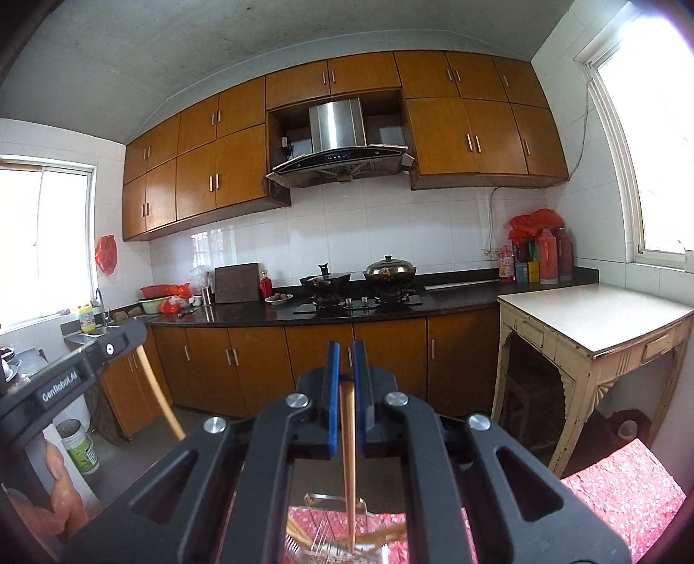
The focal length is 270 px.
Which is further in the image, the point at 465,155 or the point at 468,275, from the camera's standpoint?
the point at 468,275

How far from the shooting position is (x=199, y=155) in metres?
1.505

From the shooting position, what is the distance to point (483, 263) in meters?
1.674

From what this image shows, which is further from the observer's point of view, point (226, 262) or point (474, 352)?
point (226, 262)

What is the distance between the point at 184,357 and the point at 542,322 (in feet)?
6.356

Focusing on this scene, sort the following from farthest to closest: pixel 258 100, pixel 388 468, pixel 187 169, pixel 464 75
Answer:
pixel 187 169 → pixel 258 100 → pixel 464 75 → pixel 388 468

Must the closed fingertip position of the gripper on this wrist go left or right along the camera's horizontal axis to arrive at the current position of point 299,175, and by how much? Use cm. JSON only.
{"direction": "left", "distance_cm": 27.9}

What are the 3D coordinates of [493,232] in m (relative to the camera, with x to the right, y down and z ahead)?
(1.030, -0.351, 1.636)

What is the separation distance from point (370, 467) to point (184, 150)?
232.7 cm

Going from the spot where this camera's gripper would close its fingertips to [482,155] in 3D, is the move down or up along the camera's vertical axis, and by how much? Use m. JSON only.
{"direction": "up", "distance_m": 0.765}

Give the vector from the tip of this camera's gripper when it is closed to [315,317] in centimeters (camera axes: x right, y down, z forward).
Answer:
(-15.4, 13.9, 121.3)

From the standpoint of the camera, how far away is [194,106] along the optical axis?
4.803 ft

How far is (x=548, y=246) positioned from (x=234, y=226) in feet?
7.175

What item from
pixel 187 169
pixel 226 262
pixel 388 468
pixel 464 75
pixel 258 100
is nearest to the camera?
pixel 388 468

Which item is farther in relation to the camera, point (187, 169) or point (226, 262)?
point (226, 262)

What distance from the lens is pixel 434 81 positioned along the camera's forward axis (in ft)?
4.023

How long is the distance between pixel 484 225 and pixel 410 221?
531mm

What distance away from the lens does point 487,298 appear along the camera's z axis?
127.4cm

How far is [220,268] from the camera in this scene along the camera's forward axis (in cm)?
191.5

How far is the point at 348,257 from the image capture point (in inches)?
71.03

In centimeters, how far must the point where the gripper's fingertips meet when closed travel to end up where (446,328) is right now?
122.4

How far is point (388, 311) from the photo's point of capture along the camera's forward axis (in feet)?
4.225

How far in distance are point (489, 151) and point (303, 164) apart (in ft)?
3.523

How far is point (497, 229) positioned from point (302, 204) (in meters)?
1.395

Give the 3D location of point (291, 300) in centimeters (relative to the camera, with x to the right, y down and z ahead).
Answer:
(-36.4, 11.6, 176.3)

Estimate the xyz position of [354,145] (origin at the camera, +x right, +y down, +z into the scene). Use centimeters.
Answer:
(5.0, -80.6, 142.0)

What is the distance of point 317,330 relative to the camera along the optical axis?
132.9cm
